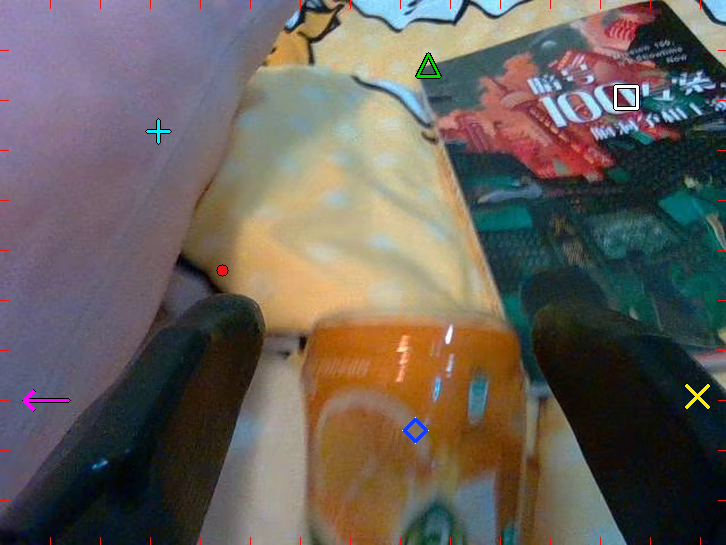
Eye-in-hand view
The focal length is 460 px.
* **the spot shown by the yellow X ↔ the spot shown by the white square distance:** 20.8 cm
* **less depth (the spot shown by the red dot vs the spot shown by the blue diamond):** The spot shown by the blue diamond
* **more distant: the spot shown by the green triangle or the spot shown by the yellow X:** The spot shown by the green triangle
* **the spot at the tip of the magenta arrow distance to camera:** 9.5 cm
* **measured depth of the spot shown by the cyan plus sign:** 12.7 cm
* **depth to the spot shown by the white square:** 22.3 cm
